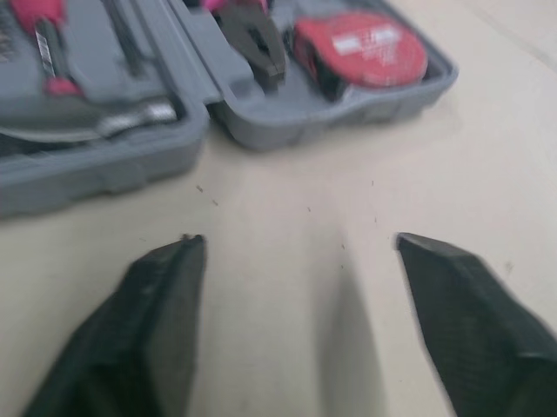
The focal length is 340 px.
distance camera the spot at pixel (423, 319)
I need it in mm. That's 93 mm.
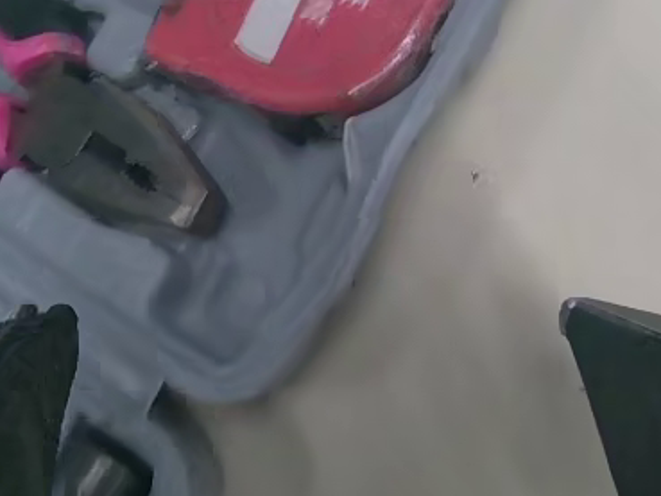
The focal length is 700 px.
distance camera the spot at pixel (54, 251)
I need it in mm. That's 145 mm.
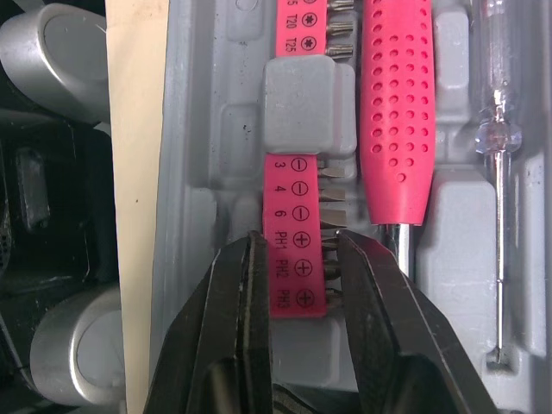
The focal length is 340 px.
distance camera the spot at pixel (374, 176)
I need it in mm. That's 100 mm.
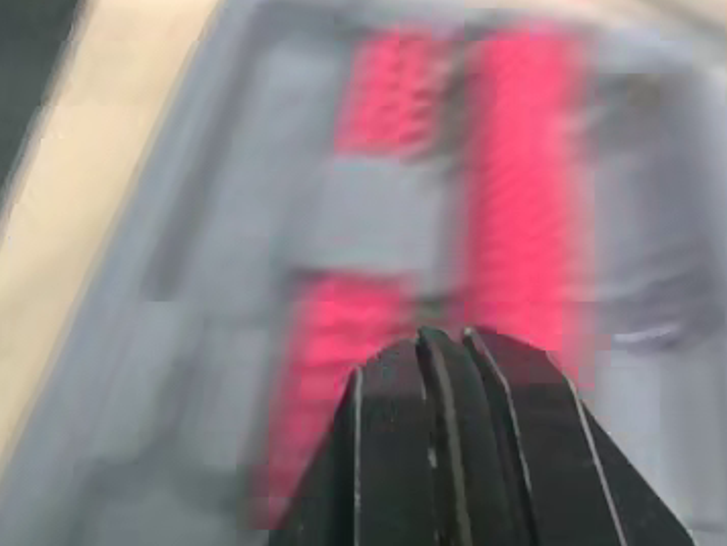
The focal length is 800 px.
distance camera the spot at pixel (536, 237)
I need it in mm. That's 148 mm.
